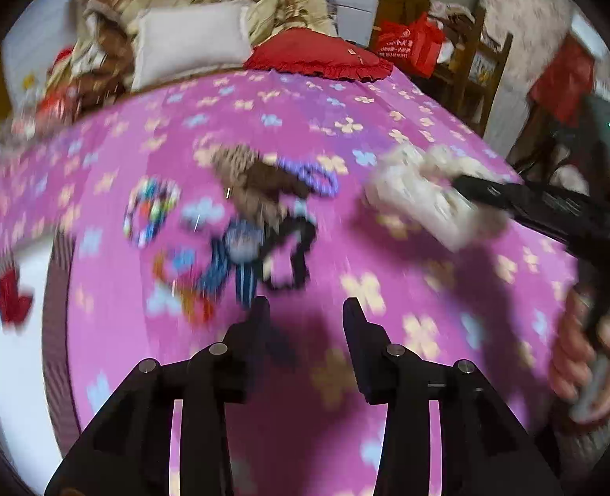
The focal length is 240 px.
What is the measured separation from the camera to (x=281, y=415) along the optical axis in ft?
0.467

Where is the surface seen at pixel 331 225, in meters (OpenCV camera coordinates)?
(0.026, -0.022, 0.237)

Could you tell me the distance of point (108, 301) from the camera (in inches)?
6.50

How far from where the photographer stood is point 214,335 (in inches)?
6.62

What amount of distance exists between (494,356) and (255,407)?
0.232 metres

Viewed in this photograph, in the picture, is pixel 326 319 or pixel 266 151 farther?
pixel 266 151

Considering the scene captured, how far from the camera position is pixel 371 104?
0.426 metres

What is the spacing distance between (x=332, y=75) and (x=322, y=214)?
0.466m

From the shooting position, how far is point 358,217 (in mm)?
248

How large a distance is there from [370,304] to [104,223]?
11.66 inches

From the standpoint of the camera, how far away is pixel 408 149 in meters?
0.186

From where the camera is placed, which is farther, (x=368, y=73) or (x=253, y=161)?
(x=368, y=73)

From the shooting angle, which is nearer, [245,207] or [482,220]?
[482,220]

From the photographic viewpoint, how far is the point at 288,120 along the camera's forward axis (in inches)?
13.59

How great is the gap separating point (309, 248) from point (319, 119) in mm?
253

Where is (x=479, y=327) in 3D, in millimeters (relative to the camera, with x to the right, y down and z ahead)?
(177, 81, 190)

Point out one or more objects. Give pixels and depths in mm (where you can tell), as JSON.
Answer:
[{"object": "purple bead bracelet", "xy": [316, 179]}, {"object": "leopard-print scrunchie", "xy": [249, 182], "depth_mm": 220}, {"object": "multicoloured bead bracelet", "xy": [151, 210]}]

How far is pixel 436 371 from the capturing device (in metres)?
0.067
